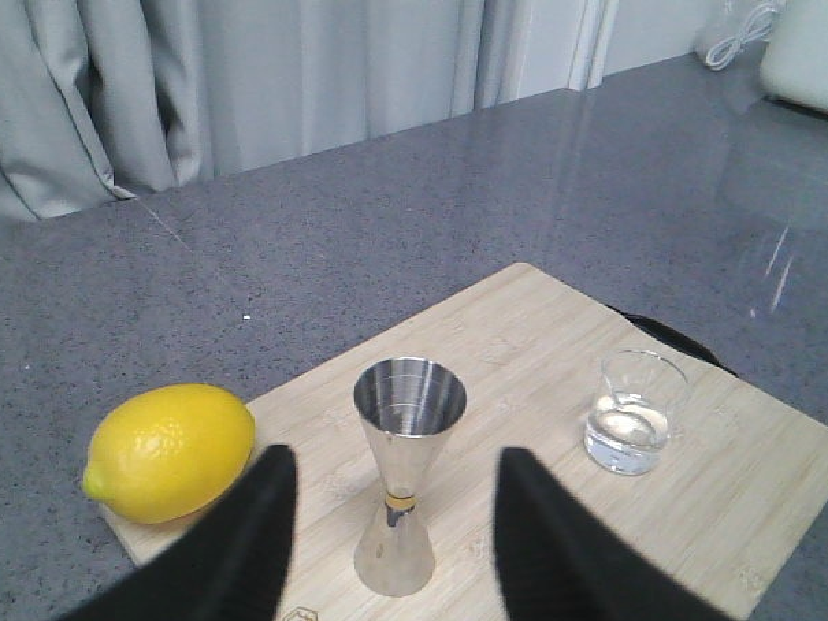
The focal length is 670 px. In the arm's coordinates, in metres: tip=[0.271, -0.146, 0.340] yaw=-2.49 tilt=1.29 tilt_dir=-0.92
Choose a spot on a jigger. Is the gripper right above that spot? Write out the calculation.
Jigger: at (409, 402)
Where the gripper would land: below the image
Gap right in the image ≈ 0.010 m
Gap up in the image ≈ 0.136 m
Image right, in the arm's axes = (cos(yaw), sin(yaw)) = (cos(-2.49), sin(-2.49)) = (-0.795, -0.606)
Image up, in the arm's axes = (-sin(yaw), cos(yaw)) = (0.606, -0.795)
Move = gap right * image right + gap up * image up = 0.010 * (-0.795, -0.606) + 0.136 * (0.606, -0.795) = (0.074, -0.114) m
New position = tip + move = (0.271, -0.146) + (0.074, -0.114) = (0.345, -0.260) m
Length of the move = sqrt(0.074^2 + (-0.114)^2) = 0.136 m
Lined up (within 0.02 m)? 0.136 >= 0.02, so no
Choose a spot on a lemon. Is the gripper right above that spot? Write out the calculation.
Lemon: at (175, 443)
Where the gripper would land: below the image
Gap right in the image ≈ -0.100 m
Gap up in the image ≈ 0.146 m
Image right, in the arm's axes = (cos(yaw), sin(yaw)) = (cos(-2.49), sin(-2.49)) = (-0.795, -0.606)
Image up, in the arm's axes = (-sin(yaw), cos(yaw)) = (0.606, -0.795)
Move = gap right * image right + gap up * image up = -0.100 * (-0.795, -0.606) + 0.146 * (0.606, -0.795) = (0.168, -0.055) m
New position = tip + move = (0.271, -0.146) + (0.168, -0.055) = (0.439, -0.201) m
Length of the move = sqrt(0.168^2 + (-0.055)^2) = 0.177 m
Lined up (within 0.02 m)? 0.177 >= 0.02, so no
